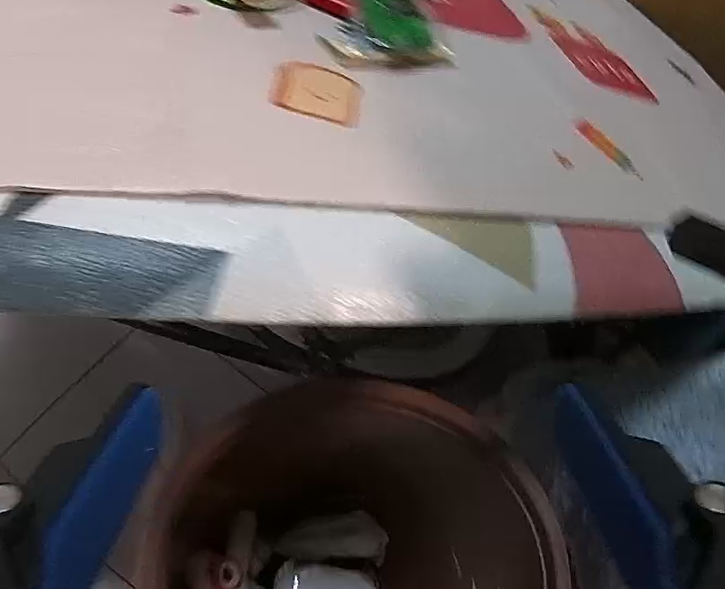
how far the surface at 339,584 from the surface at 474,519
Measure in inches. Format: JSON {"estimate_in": 5.3}
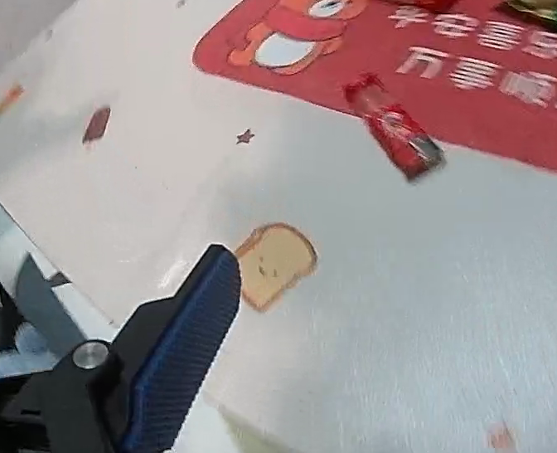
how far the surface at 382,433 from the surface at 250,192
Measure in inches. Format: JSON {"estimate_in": 5.9}
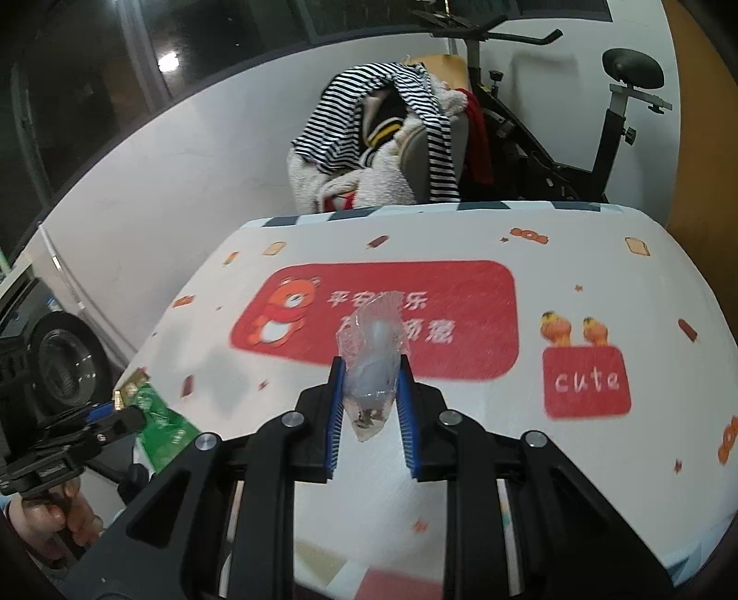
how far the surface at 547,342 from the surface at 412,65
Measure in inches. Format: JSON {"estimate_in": 35.1}
